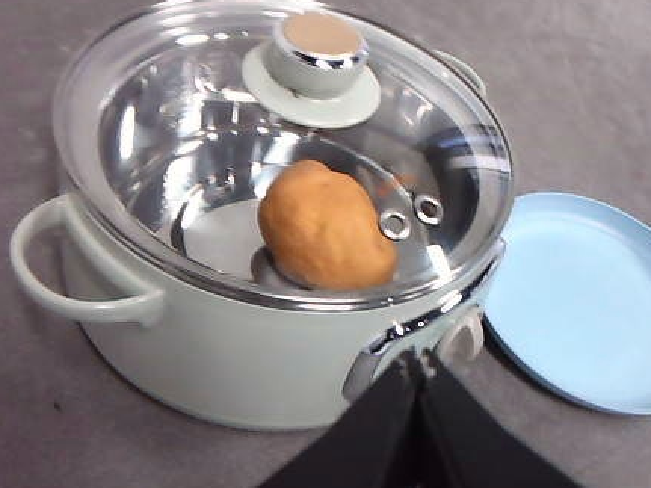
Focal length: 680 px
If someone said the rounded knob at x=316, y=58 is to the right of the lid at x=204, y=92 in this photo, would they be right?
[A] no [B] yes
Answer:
B
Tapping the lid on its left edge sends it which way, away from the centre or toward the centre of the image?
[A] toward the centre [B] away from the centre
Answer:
A
